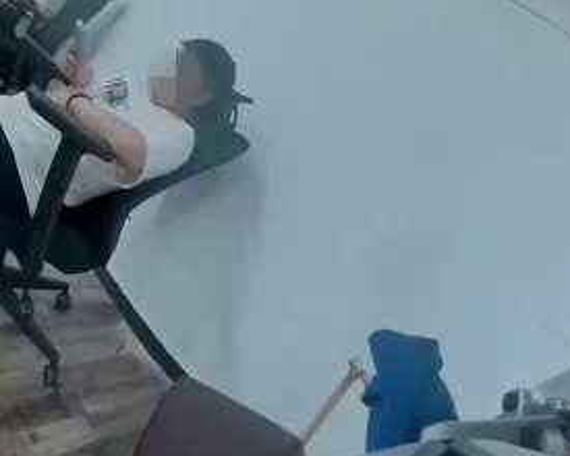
<question>Who's closer to the camera, the surface at (434, 247) or the surface at (222, 403)?</question>
<answer>the surface at (222, 403)</answer>
<question>Please compute the straight-line distance between the surface at (442, 318) and the surface at (222, 403). Give it in centimeters.</question>
<answer>67 centimetres</answer>
<question>Judging from the image, how far is the surface at (297, 162) from the surface at (506, 141)? Give it in centimeters.</question>
<answer>76 centimetres</answer>
<question>Who's farther from the camera here, the surface at (459, 303) or the surface at (297, 162)?</question>
<answer>the surface at (297, 162)</answer>
<question>please estimate depth for the surface at (513, 210)
Give it in centimeters.</question>
<answer>84 centimetres</answer>
